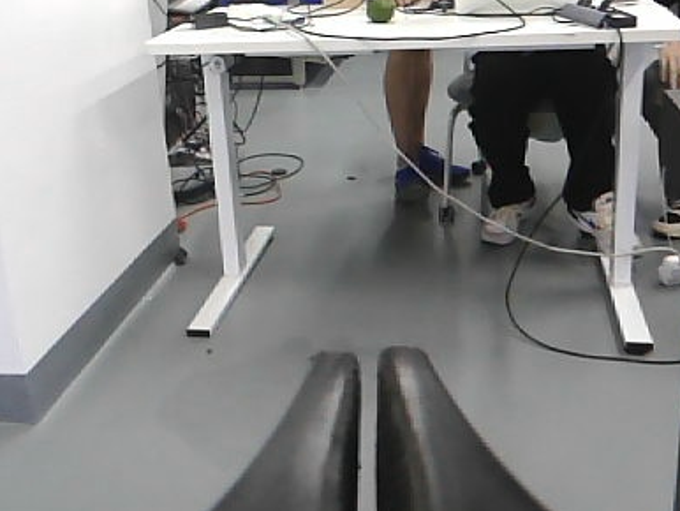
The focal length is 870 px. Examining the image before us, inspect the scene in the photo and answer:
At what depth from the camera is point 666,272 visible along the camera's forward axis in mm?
2339

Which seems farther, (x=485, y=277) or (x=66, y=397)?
(x=485, y=277)

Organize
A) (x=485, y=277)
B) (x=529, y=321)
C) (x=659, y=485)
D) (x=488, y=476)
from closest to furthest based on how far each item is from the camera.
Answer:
(x=488, y=476)
(x=659, y=485)
(x=529, y=321)
(x=485, y=277)

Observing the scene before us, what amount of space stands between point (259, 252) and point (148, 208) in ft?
1.223

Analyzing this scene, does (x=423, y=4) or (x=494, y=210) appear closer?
(x=423, y=4)

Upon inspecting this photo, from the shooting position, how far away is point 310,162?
352.7 centimetres

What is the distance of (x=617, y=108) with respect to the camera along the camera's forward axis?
2.106 m

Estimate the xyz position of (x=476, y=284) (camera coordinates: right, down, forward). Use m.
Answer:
(0.374, 0.080, 2.396)

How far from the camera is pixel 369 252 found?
8.703 feet

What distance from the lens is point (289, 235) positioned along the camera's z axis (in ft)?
9.268

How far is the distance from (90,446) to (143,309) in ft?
2.001

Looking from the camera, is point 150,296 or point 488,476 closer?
point 488,476

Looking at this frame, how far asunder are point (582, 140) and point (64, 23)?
1388 millimetres

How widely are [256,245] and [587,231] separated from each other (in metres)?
0.993

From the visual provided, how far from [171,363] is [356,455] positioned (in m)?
2.068

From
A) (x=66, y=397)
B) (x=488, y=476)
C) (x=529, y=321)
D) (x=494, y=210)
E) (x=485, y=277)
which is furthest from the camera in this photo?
(x=494, y=210)

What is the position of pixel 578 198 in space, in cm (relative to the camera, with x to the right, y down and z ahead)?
(68.7, -16.5, 249.5)

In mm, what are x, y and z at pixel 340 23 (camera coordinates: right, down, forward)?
(1, -553, 2044)

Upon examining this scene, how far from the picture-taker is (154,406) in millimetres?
1947

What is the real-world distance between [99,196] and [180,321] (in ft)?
1.294

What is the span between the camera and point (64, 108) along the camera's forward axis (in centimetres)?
196.3

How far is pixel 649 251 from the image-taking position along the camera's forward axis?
7.979 feet

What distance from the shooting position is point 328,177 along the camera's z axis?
11.005 ft
